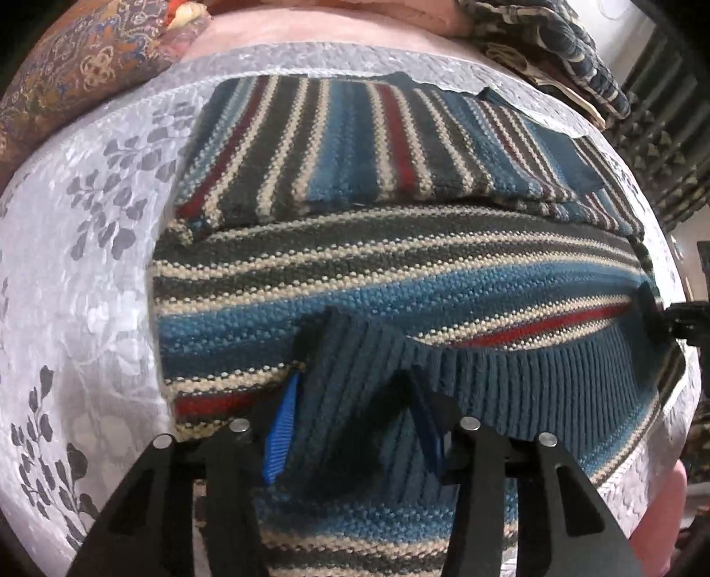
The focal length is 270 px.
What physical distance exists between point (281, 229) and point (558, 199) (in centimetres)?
22.0

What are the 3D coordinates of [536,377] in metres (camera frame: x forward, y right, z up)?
(0.127, 0.104, -0.043)

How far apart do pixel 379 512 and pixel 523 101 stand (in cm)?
53.7

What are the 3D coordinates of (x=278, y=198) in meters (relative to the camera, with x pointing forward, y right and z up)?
(0.133, -0.040, 0.055)

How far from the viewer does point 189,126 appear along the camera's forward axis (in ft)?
0.573

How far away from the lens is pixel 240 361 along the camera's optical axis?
0.112 m

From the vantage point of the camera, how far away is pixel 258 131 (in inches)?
5.80

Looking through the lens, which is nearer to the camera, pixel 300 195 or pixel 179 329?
pixel 179 329

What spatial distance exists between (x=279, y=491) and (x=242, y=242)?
0.120 m

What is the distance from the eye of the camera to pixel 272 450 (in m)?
0.069

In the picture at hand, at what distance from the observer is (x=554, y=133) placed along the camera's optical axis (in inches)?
8.89

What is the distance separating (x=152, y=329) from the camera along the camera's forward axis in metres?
0.118

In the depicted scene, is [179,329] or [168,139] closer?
[179,329]

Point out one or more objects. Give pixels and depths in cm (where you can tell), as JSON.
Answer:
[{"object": "dark quilt", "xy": [568, 53]}, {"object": "white embossed bedspread", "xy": [80, 266]}, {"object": "patterned pillow", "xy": [80, 58]}, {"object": "striped knit sweater", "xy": [400, 275], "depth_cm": 14.0}, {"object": "dark blue ribbed hem", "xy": [533, 377], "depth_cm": 12.6}]

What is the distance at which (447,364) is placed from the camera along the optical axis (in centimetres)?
12.6

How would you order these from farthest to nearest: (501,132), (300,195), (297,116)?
(501,132) > (297,116) > (300,195)

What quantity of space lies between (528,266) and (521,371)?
0.074 m

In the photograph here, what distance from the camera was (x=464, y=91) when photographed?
250 millimetres
